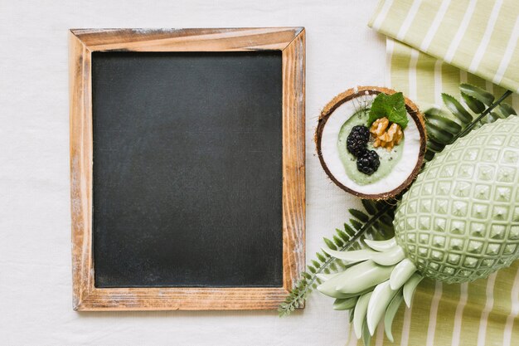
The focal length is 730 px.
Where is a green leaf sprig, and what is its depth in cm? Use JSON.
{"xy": [389, 109], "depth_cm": 64.2}
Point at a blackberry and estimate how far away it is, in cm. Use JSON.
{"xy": [357, 140], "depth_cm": 64.9}
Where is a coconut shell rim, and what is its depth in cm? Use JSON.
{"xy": [358, 94], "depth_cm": 64.9}
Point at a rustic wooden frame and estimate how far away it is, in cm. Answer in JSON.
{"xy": [84, 164], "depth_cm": 71.3}
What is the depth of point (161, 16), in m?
0.72
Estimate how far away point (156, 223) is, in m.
0.72
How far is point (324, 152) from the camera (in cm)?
66.0
